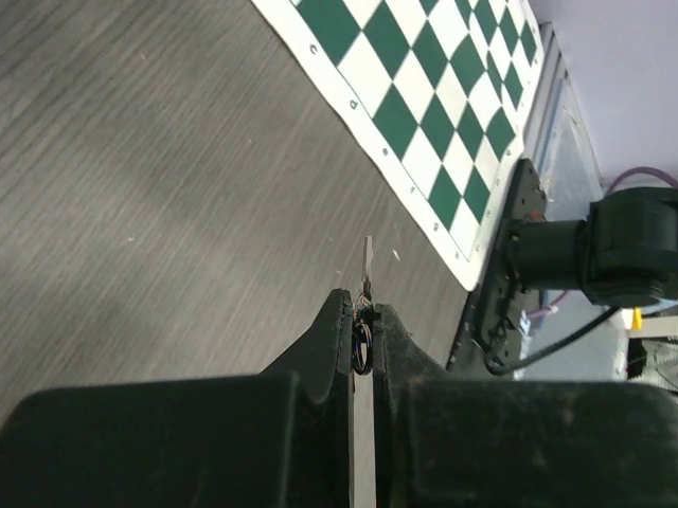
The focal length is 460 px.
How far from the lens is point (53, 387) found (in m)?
0.155

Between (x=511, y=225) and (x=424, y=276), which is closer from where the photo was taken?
(x=424, y=276)

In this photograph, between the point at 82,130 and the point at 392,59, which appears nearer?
the point at 82,130

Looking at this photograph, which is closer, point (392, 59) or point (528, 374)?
point (392, 59)

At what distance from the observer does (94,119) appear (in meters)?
0.167

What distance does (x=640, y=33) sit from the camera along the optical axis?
0.499 meters

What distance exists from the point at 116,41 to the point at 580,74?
0.582m

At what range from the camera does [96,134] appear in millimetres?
168

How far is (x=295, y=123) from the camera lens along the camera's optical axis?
0.235 m

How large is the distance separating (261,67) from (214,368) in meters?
0.140

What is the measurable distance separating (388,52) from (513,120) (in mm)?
202

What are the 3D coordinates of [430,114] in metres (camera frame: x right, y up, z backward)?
(0.067, 0.101, -0.327)

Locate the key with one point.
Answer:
(366,260)

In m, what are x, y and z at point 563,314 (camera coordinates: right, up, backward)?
(0.273, -0.074, -0.536)

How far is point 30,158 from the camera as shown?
0.503 feet

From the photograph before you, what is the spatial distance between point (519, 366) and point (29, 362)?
0.364m

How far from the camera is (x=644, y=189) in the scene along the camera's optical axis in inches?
12.83

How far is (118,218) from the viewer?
17.2 centimetres
